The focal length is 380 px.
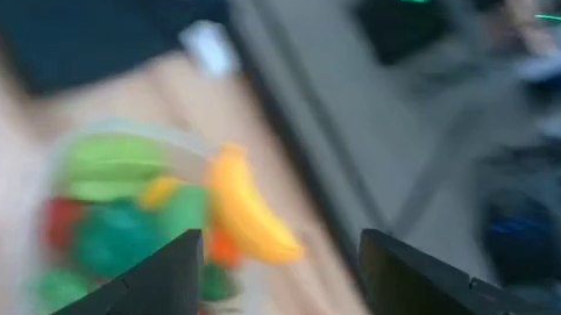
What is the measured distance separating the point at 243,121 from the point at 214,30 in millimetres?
93

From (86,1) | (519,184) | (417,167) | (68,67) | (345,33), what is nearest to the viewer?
(68,67)

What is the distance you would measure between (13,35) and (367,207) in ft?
6.563

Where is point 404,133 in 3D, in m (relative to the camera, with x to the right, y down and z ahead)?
(0.845, -0.164, 2.702)

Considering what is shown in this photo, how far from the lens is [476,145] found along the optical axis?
372.1cm

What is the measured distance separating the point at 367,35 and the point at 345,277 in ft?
8.214

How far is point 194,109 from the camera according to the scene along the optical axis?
35.3 centimetres

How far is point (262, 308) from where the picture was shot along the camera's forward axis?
0.339 m

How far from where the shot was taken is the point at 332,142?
6.700 ft

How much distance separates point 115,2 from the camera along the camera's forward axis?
1.020 feet

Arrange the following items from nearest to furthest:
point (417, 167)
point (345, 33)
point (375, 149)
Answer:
1. point (375, 149)
2. point (345, 33)
3. point (417, 167)

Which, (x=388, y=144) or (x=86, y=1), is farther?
(x=388, y=144)

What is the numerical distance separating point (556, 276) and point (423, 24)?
1986mm

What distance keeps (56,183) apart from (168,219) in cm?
7.8

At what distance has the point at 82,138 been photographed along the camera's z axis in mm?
231

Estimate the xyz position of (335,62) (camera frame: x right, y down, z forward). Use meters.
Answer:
(0.320, -0.560, 2.309)

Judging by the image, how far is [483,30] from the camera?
2.922 meters

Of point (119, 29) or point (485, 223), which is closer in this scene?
point (119, 29)

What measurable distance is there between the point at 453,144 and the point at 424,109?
0.467m

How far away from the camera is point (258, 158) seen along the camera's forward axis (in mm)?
394

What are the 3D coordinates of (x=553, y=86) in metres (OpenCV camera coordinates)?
(2.572, -0.664, 3.844)

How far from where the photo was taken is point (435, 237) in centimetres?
256.5

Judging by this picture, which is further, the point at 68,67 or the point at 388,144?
the point at 388,144
